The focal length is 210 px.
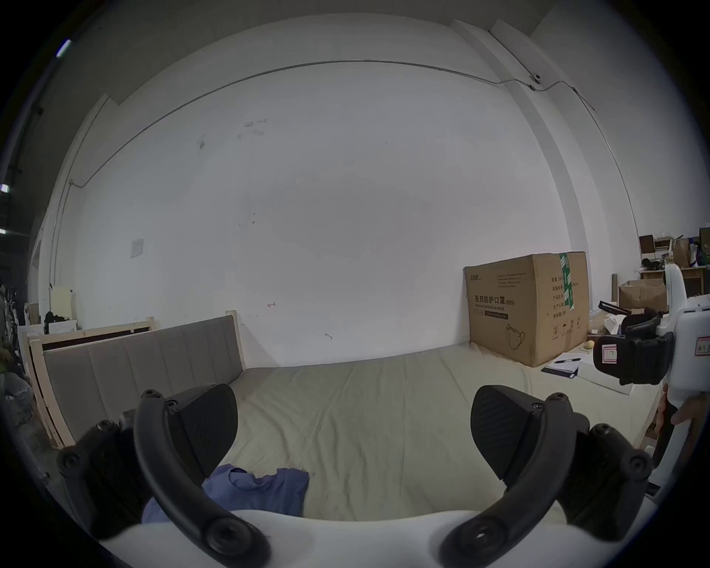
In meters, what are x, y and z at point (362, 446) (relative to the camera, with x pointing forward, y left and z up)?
(0.454, -0.020, -0.432)

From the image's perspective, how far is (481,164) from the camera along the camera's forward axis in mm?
1268

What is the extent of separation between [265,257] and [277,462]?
1.11m

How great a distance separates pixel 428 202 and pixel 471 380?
3.546 feet

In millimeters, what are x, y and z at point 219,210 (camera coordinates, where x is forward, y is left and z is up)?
(1233, 959, 524)

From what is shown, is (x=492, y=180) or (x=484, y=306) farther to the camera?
(x=492, y=180)

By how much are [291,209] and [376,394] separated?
3.750 ft

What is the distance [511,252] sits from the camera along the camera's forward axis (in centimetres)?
126.1

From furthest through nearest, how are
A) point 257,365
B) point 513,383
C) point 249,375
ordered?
point 257,365 > point 249,375 > point 513,383

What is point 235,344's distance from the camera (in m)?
1.12

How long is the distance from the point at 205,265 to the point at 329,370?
42.76 inches

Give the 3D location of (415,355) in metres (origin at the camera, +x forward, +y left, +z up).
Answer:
(1.157, -0.352, -0.412)

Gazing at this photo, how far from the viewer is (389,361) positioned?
43.74 inches

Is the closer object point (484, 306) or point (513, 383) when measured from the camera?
point (513, 383)

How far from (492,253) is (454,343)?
0.68 meters

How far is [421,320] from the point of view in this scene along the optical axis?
124.8 cm

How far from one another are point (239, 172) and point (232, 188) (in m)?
0.13

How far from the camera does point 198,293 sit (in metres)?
1.21

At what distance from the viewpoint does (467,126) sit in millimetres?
1268

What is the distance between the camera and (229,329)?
3.559 ft

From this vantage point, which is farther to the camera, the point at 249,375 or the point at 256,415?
the point at 249,375

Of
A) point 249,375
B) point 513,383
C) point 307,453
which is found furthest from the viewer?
point 249,375

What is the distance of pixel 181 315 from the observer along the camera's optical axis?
1.20 meters
